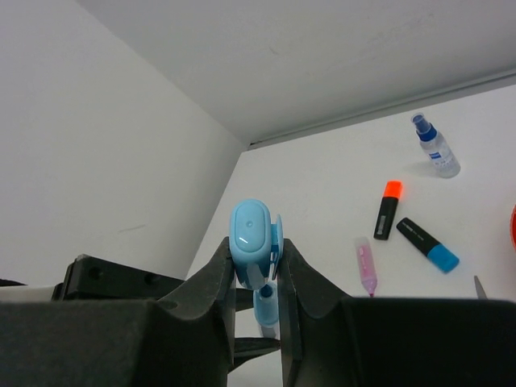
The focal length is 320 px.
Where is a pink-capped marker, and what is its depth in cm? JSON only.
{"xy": [364, 254], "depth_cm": 51.5}
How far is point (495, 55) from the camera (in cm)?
53.6
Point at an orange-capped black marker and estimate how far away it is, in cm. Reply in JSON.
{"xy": [393, 189], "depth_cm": 53.2}
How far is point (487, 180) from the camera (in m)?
0.447
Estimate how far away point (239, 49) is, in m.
0.747
